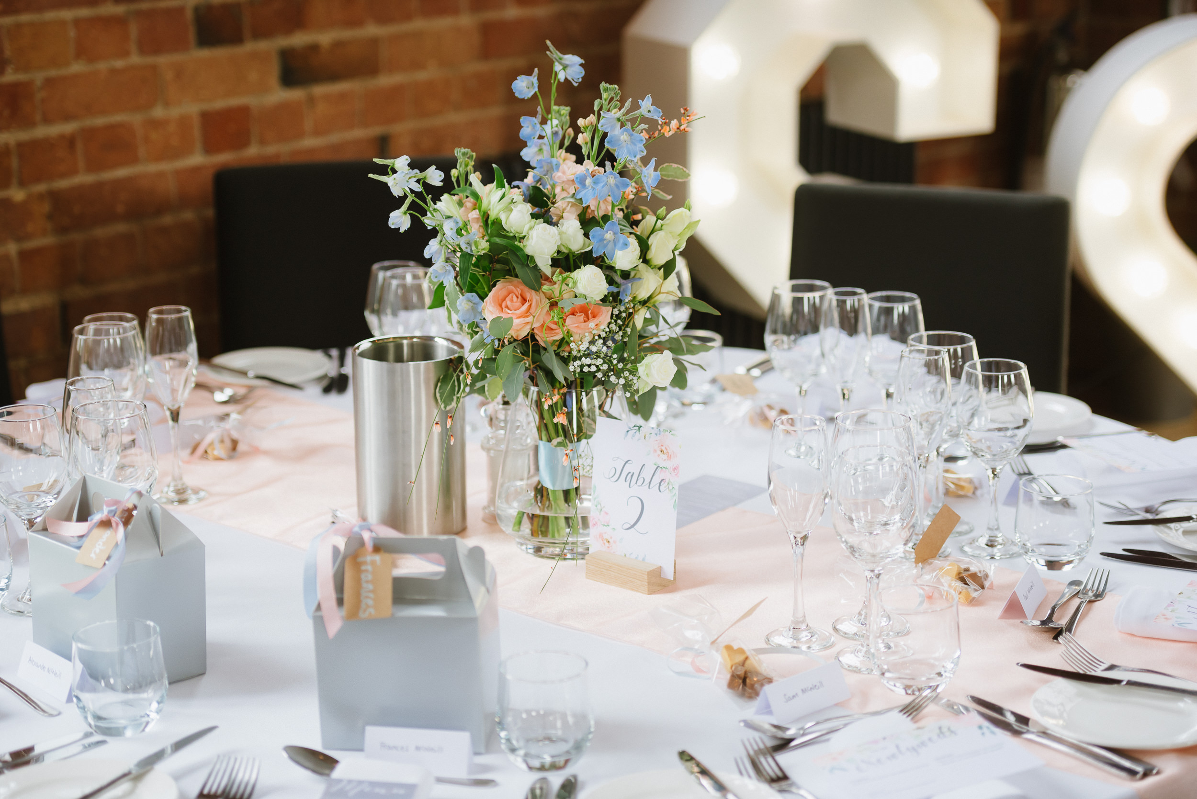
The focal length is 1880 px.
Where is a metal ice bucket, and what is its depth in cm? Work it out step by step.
Pixel: (408, 437)
Endpoints: (394, 336), (420, 535)
Apparent span = √((420 - 394)² + (535 - 336)²) = 201 px
Actual span ≈ 19.0 cm
Distance from the camera = focal length × actual span / apparent span = 1880 × 19.0 / 201 = 177.7 cm
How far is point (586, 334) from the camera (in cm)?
167.1
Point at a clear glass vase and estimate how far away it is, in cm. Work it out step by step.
Pixel: (548, 471)
Endpoints: (542, 557), (556, 388)
Apparent span = √((556 - 542)² + (557 - 388)²) = 170 px
Actual span ≈ 16.1 cm
Distance from the camera = focal length × actual span / apparent span = 1880 × 16.1 / 170 = 178.0 cm
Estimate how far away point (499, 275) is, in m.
1.696
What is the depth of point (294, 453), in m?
2.099
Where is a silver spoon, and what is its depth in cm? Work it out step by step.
Pixel: (331, 763)
Endpoints: (283, 749), (496, 785)
Apparent span = √((496 - 283)² + (785 - 749)²) = 216 px
Actual span ≈ 16.1 cm
Distance from the camera = focal length × actual span / apparent span = 1880 × 16.1 / 216 = 140.1 cm
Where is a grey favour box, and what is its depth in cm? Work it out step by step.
Pixel: (413, 651)
Endpoints: (332, 747), (487, 562)
Apparent span = √((487 - 332)² + (747 - 562)²) = 241 px
Actual span ≈ 18.0 cm
Distance from the camera = focal length × actual span / apparent span = 1880 × 18.0 / 241 = 140.4 cm
